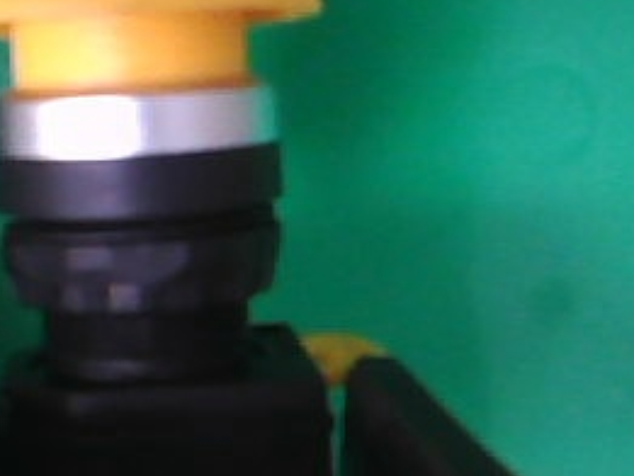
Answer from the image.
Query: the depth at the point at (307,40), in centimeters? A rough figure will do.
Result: The depth is 19 centimeters.
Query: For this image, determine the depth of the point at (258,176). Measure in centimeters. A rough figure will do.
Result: I'd say 11 centimeters.
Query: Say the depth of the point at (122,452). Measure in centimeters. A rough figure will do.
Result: The point at (122,452) sits about 10 centimeters away.
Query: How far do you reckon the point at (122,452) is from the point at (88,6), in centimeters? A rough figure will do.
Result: The distance is about 4 centimeters.
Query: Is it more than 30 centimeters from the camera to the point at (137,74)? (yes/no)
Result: No.
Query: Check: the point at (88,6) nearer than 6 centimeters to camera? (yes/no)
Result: No.
